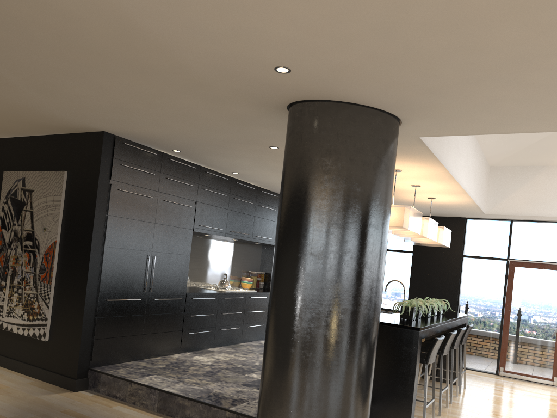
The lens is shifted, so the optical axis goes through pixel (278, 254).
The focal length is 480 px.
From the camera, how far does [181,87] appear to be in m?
3.48

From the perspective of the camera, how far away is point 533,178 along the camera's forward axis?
7.80 meters

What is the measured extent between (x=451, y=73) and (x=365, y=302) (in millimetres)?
1623

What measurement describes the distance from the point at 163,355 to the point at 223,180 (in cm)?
254

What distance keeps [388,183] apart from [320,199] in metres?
0.58

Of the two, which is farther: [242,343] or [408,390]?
[242,343]

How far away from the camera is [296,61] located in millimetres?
2831

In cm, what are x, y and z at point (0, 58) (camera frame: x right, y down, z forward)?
(-190, -134, 328)

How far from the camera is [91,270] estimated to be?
5.03m

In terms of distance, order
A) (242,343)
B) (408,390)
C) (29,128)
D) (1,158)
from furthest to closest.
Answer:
1. (242,343)
2. (1,158)
3. (29,128)
4. (408,390)

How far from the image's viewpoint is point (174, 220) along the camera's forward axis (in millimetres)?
6036

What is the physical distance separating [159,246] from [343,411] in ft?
10.8

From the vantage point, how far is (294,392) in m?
3.40

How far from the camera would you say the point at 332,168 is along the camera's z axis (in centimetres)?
341

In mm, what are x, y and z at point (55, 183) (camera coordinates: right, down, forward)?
(-2475, -790, 5322)

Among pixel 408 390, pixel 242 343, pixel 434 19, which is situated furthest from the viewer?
pixel 242 343

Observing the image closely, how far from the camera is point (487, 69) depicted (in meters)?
2.67

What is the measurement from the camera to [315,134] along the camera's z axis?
11.3ft

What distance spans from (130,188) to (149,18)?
3.11 m

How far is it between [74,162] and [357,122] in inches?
130

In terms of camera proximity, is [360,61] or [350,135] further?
[350,135]

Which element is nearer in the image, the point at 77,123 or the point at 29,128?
the point at 77,123

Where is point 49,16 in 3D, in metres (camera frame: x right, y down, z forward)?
(-1.23, -1.28, 2.58)
